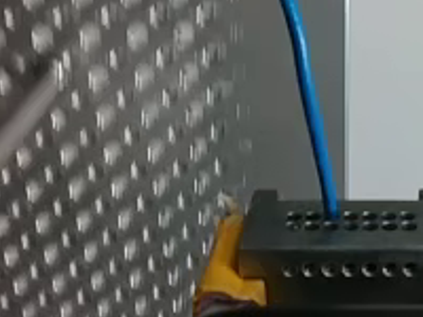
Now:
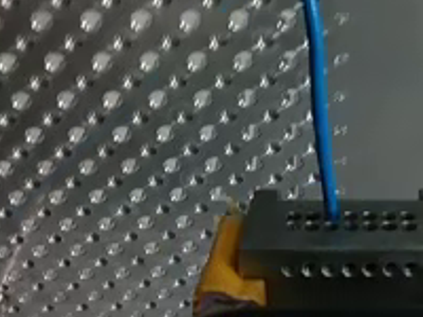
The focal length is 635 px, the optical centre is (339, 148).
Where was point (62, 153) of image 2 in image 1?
out of view
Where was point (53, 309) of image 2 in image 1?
out of view
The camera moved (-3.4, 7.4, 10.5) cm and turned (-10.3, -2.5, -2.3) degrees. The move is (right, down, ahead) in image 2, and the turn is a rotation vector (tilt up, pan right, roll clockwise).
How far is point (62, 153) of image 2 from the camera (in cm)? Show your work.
Same point in image 1: out of view, so can't triangulate
Depth by eye ≈ 30.8 cm
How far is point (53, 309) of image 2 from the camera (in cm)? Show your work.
Same point in image 1: out of view, so can't triangulate
Depth by eye ≈ 38.0 cm
